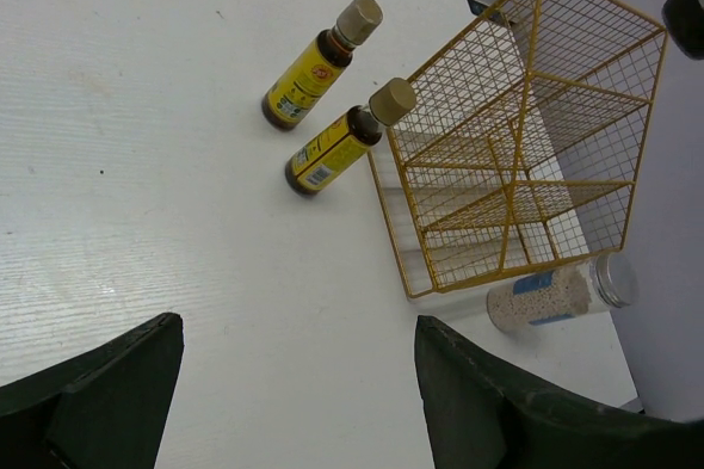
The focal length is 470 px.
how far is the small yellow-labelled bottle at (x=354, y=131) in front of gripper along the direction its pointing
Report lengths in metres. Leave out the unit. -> 0.253
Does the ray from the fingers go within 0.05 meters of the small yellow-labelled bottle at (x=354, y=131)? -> No.
